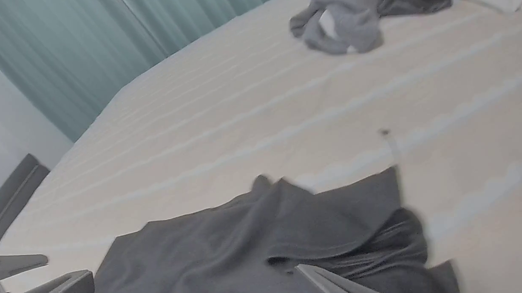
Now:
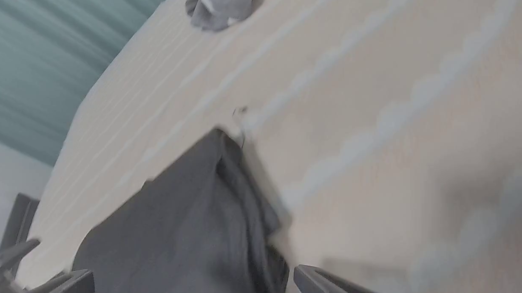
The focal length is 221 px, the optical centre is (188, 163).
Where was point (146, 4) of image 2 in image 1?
[218, 14]
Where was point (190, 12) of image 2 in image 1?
[295, 29]
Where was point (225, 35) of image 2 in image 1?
[345, 61]
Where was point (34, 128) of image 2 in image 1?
[67, 97]
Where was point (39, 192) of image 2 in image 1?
[50, 160]
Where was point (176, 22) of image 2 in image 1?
[266, 35]
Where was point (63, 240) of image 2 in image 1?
[86, 215]
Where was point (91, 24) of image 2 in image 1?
[159, 15]
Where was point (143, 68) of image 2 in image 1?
[223, 68]
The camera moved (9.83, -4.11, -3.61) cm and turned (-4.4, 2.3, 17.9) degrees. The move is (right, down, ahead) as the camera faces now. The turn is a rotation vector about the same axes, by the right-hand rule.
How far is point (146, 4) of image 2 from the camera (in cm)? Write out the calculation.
In image 1: (218, 14)
Lens distortion: too large to triangulate
Estimated depth ≈ 123.2 cm
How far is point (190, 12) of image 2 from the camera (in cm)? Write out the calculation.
In image 1: (295, 29)
Lens distortion: too large to triangulate
Estimated depth ≈ 39.9 cm
